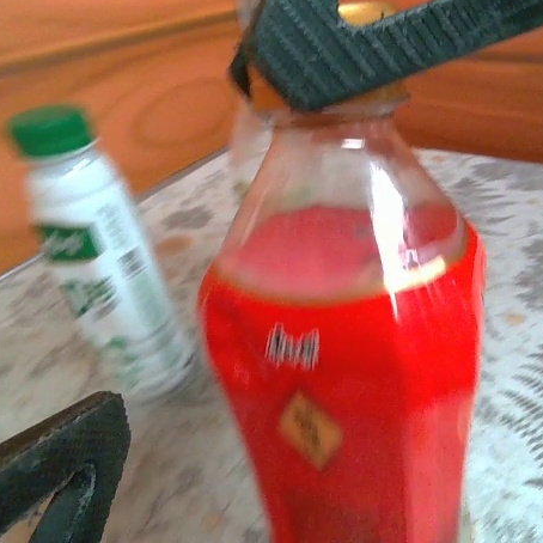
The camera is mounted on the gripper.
If we keep only the pixel columns to the right of the red bottle at (342, 288)'s center, is the white bottle at (103, 264)'s center kept?
[A] no [B] yes
[A] no
Relative to the white bottle at (103, 264), is the camera's pointing error a rightward one?
[A] yes [B] no
[A] yes
If the picture were rotated 90 degrees to the left, would the green cap at (55, 129) sit below or above the red bottle at (342, 288)?
[A] below [B] above
[A] below
If you crop this photo a little at a time from the top edge, which of the green cap at (55, 129) or the white bottle at (103, 264) gets cut off first?
[A] the green cap [B] the white bottle
[A] the green cap
